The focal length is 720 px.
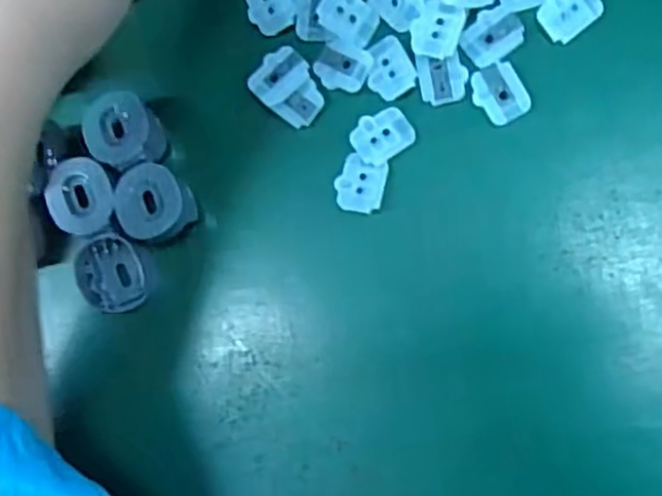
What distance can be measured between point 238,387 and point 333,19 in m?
0.140

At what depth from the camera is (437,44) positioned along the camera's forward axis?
10.15 inches

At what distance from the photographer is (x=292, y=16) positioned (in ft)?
0.916

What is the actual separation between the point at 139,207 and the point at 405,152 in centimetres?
9.8

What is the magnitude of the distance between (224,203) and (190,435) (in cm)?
8.8

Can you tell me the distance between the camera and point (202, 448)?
0.272 m

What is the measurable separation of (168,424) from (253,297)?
57 mm

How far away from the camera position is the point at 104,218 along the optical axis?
0.278 m

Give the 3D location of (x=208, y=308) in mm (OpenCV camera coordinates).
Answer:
(-45, 23, 281)

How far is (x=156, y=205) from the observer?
0.898ft

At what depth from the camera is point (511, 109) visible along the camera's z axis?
254mm

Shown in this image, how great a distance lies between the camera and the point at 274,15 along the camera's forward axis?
280 mm

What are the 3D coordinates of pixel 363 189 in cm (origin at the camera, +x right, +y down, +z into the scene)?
(1.3, -2.1, 26.3)

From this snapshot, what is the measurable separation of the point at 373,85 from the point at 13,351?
147mm

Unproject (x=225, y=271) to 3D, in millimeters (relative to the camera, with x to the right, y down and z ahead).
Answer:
(-39, 9, 281)

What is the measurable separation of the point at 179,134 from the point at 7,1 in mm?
98

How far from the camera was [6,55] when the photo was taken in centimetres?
19.8

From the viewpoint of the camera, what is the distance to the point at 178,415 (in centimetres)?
27.8
